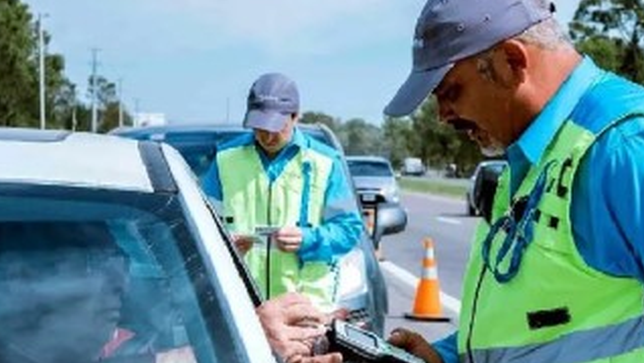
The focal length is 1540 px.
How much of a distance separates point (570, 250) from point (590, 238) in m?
0.05

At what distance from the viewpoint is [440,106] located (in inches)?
116

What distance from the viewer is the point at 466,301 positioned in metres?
2.99

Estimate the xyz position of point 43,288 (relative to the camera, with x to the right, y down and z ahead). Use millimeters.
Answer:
(-484, 186, 2652)

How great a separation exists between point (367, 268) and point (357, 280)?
0.28 m

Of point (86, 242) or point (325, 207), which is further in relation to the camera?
point (325, 207)

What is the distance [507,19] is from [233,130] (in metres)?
6.35

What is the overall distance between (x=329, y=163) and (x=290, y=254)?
0.46 metres

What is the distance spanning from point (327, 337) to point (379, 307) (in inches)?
202

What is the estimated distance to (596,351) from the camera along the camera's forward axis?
2673 mm

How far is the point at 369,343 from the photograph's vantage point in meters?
3.03

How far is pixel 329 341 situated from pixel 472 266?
321 millimetres

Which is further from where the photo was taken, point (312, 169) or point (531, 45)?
point (312, 169)

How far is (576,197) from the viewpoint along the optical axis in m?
2.67

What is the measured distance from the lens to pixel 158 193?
2.76 metres

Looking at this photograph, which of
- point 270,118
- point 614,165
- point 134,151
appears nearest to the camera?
point 614,165

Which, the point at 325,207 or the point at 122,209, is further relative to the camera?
the point at 325,207

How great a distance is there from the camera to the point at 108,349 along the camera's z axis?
8.37ft

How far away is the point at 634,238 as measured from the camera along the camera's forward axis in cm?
256

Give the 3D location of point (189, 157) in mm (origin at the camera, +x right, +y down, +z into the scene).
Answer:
(-767, -141, 8888)

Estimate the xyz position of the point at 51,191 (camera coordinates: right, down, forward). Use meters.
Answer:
(-0.48, 0.02, 2.73)

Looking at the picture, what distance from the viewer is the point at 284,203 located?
6.76m

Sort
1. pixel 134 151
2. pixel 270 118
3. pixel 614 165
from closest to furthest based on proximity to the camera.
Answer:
pixel 614 165 < pixel 134 151 < pixel 270 118
